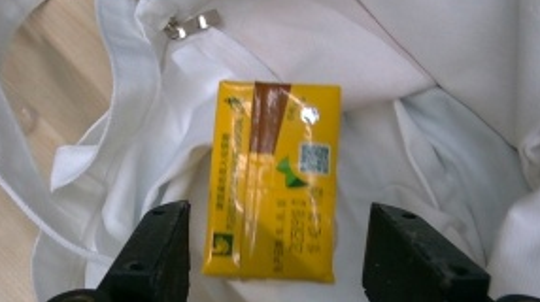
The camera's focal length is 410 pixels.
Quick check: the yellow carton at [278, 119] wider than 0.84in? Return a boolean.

True

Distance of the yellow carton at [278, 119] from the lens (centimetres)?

The camera is 13.0cm from the yellow carton at [278, 119].

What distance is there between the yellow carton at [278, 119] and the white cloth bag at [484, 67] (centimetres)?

About 12.2cm, straight-line.

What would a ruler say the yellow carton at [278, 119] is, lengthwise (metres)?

I'd guess 0.061m.

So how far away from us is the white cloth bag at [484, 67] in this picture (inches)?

The depth is 7.4in.

